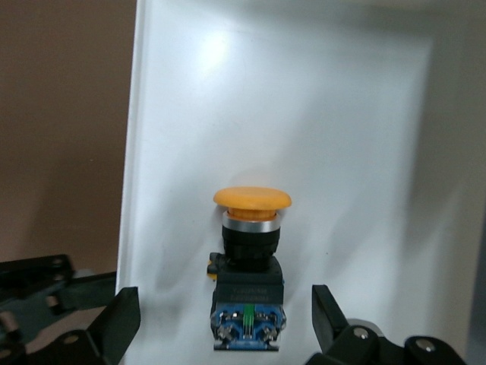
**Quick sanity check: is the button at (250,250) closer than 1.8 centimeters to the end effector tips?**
no

